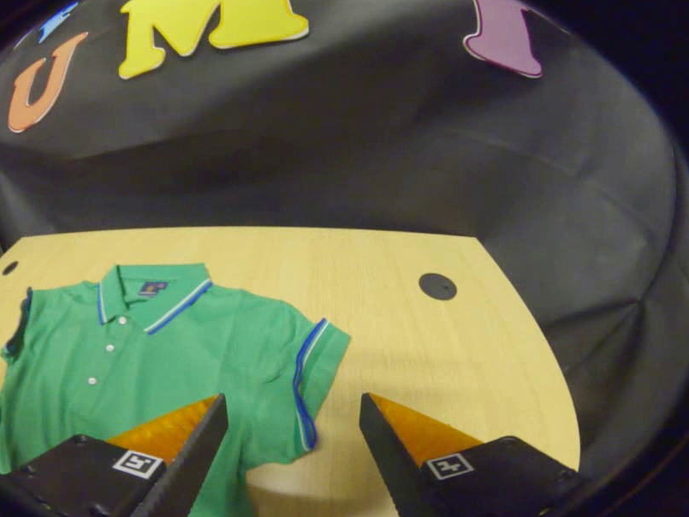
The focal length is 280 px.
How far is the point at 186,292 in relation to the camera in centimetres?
28.8

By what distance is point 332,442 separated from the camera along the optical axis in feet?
0.561

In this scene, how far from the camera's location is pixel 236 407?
0.182m

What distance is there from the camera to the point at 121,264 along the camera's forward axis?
0.330 m

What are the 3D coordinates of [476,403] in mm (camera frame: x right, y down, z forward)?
(129, 139, 204)

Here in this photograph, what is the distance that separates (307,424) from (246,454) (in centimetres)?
5.6

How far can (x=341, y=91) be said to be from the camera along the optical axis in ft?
1.092

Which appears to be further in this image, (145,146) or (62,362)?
(145,146)

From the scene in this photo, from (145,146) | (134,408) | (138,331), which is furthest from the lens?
(145,146)

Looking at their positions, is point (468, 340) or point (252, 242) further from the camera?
point (252, 242)

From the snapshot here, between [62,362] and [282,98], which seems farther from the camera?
[282,98]

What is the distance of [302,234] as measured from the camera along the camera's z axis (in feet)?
1.414

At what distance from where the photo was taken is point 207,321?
259mm

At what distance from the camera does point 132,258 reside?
1.127ft

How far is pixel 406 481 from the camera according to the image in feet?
0.215

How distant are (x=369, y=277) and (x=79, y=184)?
2.082 ft

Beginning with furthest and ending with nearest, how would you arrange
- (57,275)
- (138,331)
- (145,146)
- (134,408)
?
(145,146)
(57,275)
(138,331)
(134,408)

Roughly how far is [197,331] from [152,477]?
22.5 centimetres

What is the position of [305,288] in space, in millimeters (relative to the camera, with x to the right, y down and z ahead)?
(-44, 38, 319)

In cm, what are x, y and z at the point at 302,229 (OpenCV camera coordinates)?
(-6.5, -5.3, 44.3)

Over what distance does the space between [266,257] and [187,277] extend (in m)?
0.109

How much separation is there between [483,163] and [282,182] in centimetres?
32.7

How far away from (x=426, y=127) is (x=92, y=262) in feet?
1.869
